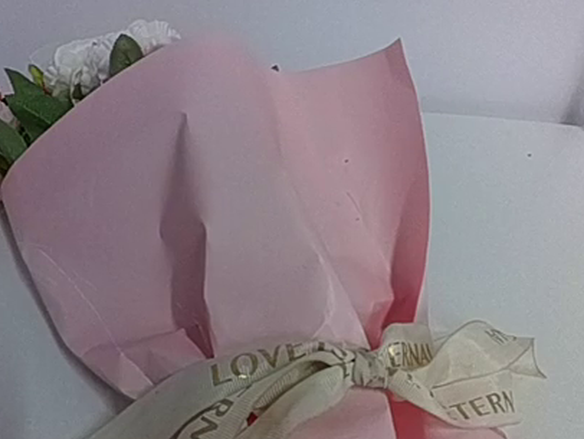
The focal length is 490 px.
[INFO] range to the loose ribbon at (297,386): 15.5 cm
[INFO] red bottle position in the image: no red bottle in this image
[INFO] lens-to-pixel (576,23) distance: 62.6 cm
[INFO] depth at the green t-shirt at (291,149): not visible
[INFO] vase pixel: can't see any vase
